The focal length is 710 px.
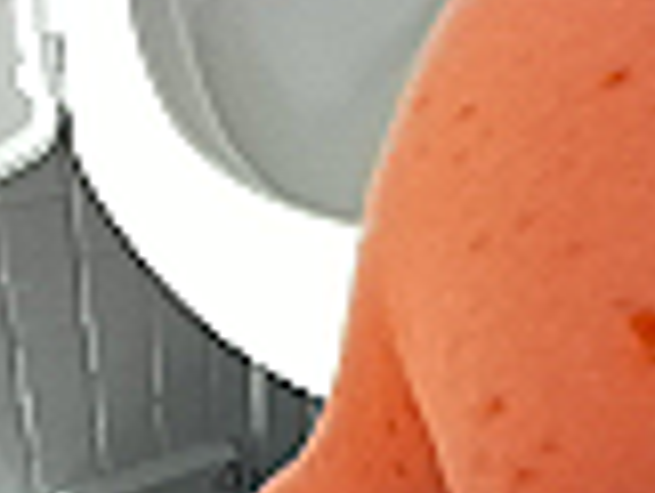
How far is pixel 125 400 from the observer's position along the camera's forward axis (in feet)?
3.153

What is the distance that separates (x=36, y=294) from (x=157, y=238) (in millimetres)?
504

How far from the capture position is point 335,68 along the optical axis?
0.443 m

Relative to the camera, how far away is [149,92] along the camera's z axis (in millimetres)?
386

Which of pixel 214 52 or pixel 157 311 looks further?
pixel 157 311

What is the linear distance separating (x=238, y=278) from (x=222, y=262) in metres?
0.015

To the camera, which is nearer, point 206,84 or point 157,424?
point 206,84

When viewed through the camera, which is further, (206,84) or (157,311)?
(157,311)

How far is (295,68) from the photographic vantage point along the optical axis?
1.435 ft

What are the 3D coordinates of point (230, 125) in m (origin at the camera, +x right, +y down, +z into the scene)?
(-0.055, -0.071, 0.419)

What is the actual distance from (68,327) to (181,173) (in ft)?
1.867

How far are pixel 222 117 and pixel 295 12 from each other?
0.086 m

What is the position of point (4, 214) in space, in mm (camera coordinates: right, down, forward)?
(-338, -34, 783)

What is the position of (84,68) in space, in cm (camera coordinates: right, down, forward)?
(-14.1, -10.5, 43.0)

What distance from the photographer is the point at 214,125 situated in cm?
41.3

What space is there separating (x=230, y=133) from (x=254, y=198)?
0.096 meters

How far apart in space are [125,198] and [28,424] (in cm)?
58.0

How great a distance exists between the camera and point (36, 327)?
2.788 ft

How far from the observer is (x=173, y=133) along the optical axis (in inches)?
14.79

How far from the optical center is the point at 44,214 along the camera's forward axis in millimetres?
811

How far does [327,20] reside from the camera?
0.452m
